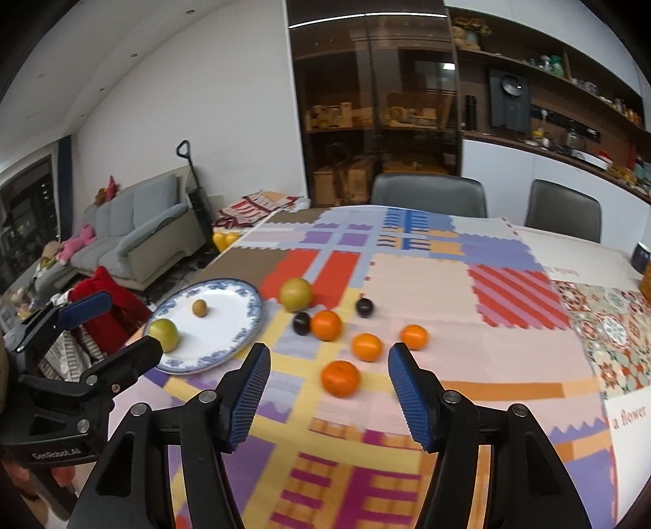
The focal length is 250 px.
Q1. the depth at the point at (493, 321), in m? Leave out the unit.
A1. 0.307

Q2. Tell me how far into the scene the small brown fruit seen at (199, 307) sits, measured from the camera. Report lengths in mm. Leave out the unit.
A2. 360

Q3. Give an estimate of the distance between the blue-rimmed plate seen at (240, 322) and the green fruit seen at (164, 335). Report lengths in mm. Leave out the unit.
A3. 118

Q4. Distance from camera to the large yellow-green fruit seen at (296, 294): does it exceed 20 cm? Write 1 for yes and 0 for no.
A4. 1

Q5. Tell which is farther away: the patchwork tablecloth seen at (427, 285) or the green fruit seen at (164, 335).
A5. patchwork tablecloth

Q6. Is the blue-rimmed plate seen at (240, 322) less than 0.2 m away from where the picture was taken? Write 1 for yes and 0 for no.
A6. 0

